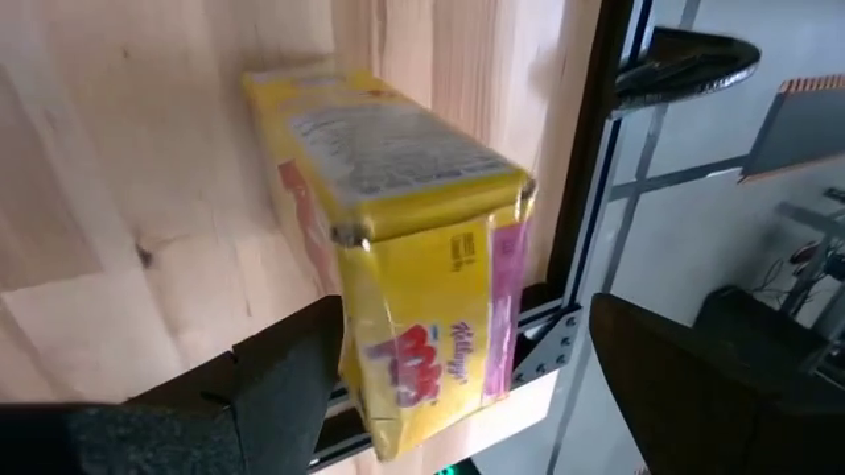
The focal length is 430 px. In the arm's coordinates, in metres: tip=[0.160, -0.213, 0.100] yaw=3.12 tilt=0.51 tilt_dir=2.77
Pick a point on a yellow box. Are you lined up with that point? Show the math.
Yellow box: pixel (403, 199)
Spot straight below the gripper: (472, 311)
Gap right in the image ~ -0.021 m
Gap up in the image ~ 0.038 m
Image right, in the arm's axes = (cos(yaw), sin(yaw)) = (cos(3.12), sin(3.12)) = (-1.000, 0.022)
Image up, in the arm's axes = (-sin(yaw), cos(yaw)) = (-0.022, -1.000)
Move = gap right * image right + gap up * image up = -0.021 * (-1.000, 0.022) + 0.038 * (-0.022, -1.000) = (0.020, -0.038) m
New position = tip + move = (0.160, -0.213) + (0.020, -0.038) = (0.180, -0.251) m
Length of the move = sqrt(0.020**2 + (-0.038)**2) = 0.043 m
Lined up (within 0.02 m)? 0.043 >= 0.02, so no
